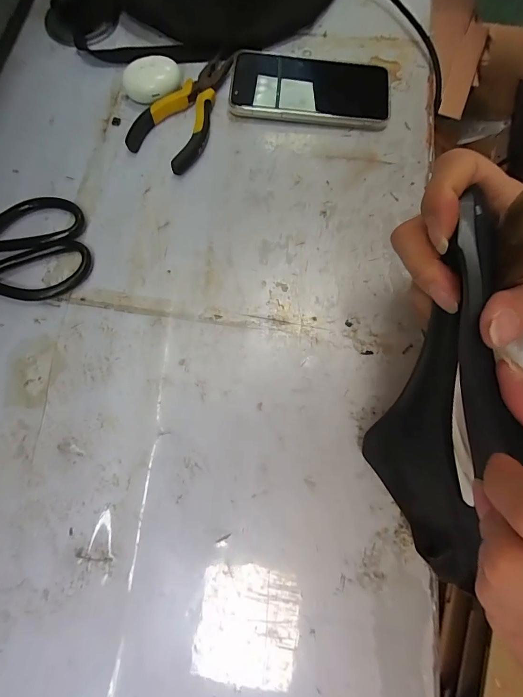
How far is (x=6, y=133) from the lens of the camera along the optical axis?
31.8cm

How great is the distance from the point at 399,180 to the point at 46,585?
1.455 feet

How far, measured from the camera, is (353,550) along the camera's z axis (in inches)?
10.24

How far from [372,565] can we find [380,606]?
0.024 meters

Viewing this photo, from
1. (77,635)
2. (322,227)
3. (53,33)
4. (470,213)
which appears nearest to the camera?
(470,213)

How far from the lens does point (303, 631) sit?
0.810 ft

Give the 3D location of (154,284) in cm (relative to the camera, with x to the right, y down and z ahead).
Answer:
(-9.6, -5.9, 29.0)

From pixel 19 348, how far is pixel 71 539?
0.155m

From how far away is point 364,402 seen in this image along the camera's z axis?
27.9 centimetres

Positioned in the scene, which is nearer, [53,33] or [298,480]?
[298,480]

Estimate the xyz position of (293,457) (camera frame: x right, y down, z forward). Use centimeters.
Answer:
(2.4, 8.1, 26.7)

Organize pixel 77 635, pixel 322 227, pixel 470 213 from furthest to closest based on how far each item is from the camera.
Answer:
pixel 322 227 → pixel 77 635 → pixel 470 213

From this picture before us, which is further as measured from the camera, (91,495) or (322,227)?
(322,227)

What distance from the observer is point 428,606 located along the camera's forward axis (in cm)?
25.4

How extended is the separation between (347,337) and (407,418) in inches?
3.15

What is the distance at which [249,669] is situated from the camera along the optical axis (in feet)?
0.786

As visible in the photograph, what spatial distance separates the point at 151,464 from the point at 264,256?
197mm

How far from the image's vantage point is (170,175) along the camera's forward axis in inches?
12.24

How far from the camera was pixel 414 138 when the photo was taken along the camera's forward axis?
33.1 centimetres

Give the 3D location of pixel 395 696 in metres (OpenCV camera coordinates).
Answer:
(0.085, 0.222, 0.243)

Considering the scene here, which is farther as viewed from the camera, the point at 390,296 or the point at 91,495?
the point at 390,296

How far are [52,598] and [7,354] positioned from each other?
0.183 metres

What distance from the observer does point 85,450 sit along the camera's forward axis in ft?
0.855
